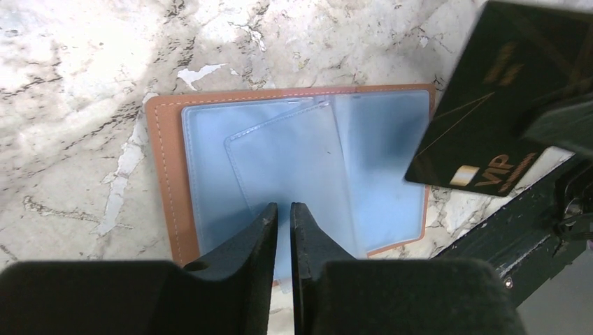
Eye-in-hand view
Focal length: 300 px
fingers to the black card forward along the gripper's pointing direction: 1.9cm.
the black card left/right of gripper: Right.
